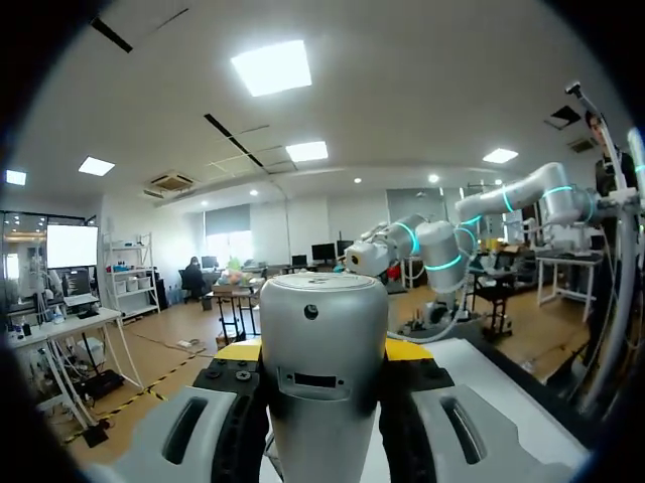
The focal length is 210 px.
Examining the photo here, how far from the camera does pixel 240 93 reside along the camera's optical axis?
4.982 feet

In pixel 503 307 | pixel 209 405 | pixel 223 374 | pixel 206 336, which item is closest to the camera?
pixel 209 405

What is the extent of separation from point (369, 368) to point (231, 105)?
7.966ft

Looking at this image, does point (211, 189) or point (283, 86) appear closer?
point (283, 86)

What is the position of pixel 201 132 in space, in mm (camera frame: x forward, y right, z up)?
(1989, -1546, 1430)

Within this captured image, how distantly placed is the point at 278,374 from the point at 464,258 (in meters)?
0.547

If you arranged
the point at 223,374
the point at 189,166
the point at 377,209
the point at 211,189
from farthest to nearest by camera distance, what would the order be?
the point at 377,209
the point at 211,189
the point at 189,166
the point at 223,374

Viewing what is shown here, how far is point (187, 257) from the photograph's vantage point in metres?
4.702

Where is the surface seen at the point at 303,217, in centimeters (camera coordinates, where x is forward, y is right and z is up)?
(493.8, -54.9, 72.5)

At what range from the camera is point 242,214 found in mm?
4925

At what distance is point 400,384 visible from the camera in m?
0.062

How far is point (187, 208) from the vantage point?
14.957ft

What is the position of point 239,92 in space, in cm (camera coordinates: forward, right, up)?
(149.9, -84.0, 150.0)

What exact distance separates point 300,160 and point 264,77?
6.699ft

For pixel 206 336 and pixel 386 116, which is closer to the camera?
pixel 386 116

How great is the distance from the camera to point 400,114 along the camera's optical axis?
2.144 metres

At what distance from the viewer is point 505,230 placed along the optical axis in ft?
12.200

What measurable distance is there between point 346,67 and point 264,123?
121.0 centimetres

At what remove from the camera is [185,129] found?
181.1 cm

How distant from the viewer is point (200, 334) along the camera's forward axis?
252.6 centimetres

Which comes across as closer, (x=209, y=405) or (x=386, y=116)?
(x=209, y=405)

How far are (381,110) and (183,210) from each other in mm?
5104

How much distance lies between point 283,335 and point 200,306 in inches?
203.82
